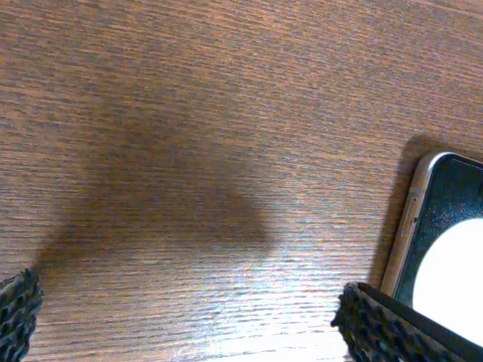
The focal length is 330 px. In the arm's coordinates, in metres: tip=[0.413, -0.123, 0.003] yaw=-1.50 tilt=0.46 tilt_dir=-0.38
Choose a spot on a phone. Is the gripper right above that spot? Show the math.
Phone: at (451, 272)
Going straight down, the gripper lands at: (183, 280)
Error right in the image ≈ 0.106 m
Error up in the image ≈ -0.003 m
Image right, in the arm's axes = (cos(yaw), sin(yaw)) = (cos(-1.50), sin(-1.50)) = (0.071, -0.997)
Image up, in the arm's axes = (-sin(yaw), cos(yaw)) = (0.997, 0.071)
Move = error right × image right + error up × image up = 0.106 × (0.071, -0.997) + (-0.003) × (0.997, 0.071) = (0.005, -0.106) m
Target = tip + move = (0.413, -0.123) + (0.005, -0.106) = (0.418, -0.229) m
Distance to move = √(0.005² + (-0.106)²) = 0.106 m
Lined up (within 0.02 m)? 0.106 ≥ 0.02, so no
